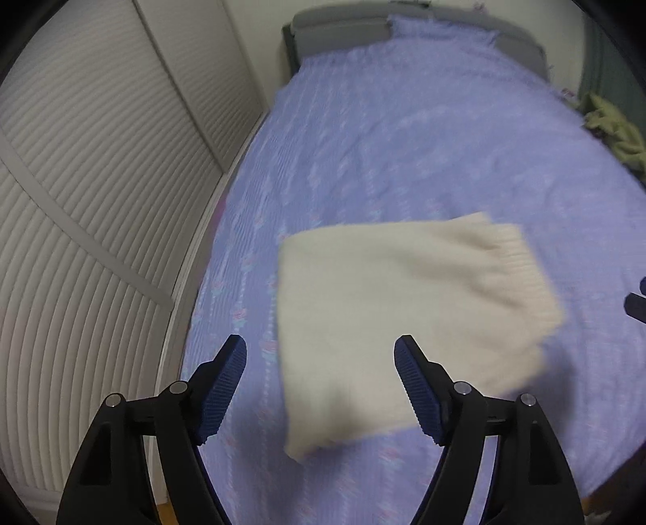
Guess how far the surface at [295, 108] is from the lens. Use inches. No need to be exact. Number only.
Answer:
26
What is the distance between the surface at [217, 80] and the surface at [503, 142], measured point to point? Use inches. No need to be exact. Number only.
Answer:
61
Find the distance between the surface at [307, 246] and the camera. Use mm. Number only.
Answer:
293
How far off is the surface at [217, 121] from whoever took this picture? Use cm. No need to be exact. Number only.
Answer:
120
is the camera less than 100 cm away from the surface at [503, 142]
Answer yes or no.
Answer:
Yes
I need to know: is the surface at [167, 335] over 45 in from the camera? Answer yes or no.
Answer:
No
